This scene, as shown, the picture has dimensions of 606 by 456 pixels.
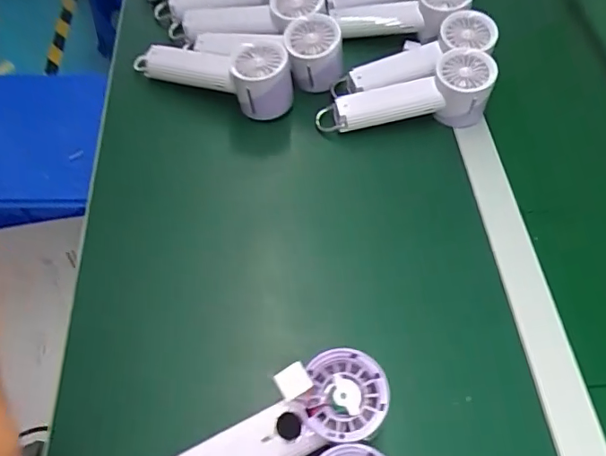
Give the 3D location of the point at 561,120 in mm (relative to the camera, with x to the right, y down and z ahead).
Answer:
(291, -121, 559)

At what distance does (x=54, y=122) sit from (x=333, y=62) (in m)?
0.811

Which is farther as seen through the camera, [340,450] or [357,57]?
[357,57]

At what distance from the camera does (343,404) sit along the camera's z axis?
35.8 cm

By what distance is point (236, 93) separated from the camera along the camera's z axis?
54.8cm

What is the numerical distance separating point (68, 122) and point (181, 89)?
2.073 feet

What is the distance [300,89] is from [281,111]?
64 mm

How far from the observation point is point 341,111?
54.7 centimetres

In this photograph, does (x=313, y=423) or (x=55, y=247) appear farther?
(x=55, y=247)

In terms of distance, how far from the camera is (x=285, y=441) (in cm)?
35.4

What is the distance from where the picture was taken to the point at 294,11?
1.940ft

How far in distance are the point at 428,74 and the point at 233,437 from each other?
427 millimetres

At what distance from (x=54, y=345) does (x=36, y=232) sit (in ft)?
0.876

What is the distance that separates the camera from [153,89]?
60.2 cm

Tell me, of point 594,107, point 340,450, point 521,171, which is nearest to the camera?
point 340,450

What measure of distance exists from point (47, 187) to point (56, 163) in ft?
0.205

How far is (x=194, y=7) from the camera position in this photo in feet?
2.072

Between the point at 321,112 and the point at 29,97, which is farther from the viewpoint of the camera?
the point at 29,97

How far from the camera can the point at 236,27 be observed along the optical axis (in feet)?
1.950

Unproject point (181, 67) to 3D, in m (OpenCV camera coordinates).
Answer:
(-0.138, -0.181, 0.563)

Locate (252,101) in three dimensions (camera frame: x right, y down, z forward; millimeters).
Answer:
(-55, -138, 543)

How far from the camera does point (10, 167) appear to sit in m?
1.069

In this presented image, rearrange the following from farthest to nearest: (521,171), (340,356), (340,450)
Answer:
(521,171)
(340,356)
(340,450)
